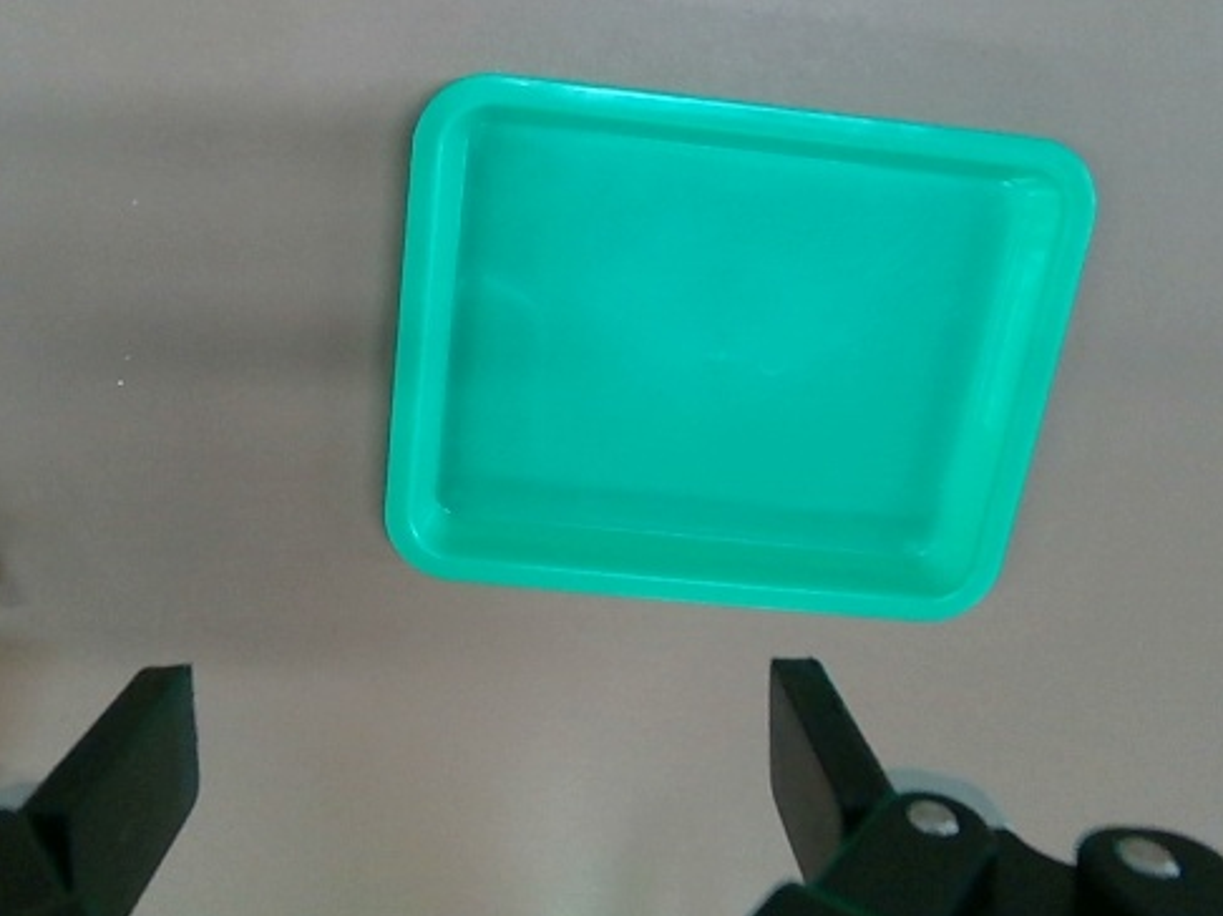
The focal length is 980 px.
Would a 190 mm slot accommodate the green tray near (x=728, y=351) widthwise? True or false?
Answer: False.
